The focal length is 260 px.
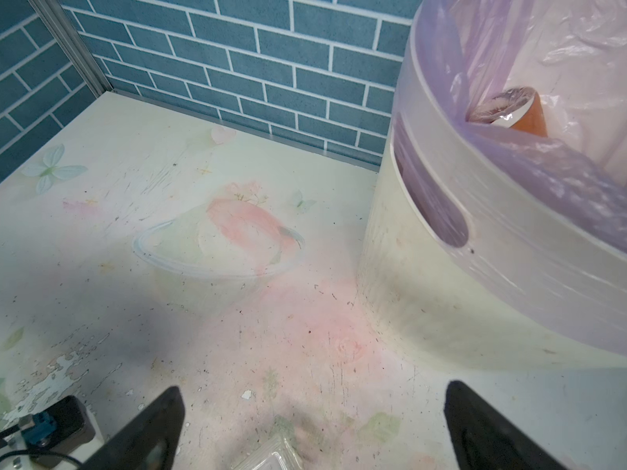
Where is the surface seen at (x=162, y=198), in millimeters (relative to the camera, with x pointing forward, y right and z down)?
(477, -275, -61)

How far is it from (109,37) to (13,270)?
444 millimetres

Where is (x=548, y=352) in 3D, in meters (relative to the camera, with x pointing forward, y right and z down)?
(0.170, 0.151, 0.071)

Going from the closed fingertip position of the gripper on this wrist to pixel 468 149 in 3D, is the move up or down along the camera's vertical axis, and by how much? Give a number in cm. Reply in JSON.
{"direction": "up", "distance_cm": 8.7}

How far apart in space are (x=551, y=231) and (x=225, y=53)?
1.759 ft

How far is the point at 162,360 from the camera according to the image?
13.65 inches

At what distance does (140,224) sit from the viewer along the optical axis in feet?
1.469

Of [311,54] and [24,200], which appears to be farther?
[24,200]

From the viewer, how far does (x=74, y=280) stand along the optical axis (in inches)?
15.61

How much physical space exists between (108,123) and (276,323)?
1.810 ft

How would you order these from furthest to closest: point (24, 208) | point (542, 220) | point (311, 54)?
point (24, 208)
point (311, 54)
point (542, 220)

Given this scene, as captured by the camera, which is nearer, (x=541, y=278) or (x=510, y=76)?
(x=541, y=278)

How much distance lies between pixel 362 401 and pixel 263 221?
0.293 m

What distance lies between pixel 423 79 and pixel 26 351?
53.9 centimetres

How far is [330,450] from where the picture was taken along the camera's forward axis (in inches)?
12.01

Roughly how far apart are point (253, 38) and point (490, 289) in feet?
1.560

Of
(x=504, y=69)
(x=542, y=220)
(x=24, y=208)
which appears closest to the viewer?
(x=542, y=220)

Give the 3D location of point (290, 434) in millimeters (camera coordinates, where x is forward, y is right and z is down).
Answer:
(311, -27, 224)

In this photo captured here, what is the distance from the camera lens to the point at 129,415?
314 millimetres

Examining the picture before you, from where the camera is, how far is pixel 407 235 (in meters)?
0.184

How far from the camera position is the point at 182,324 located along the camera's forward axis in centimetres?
37.0

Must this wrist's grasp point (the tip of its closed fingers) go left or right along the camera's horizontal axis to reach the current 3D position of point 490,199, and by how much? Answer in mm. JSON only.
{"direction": "right", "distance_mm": 75}

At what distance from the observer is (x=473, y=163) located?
11.3 cm

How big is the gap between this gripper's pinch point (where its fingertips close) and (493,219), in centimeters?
10.2

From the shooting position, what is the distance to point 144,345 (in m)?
0.355

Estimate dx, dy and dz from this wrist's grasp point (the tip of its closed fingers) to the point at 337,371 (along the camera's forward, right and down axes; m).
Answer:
(0.254, 0.033, 0.116)
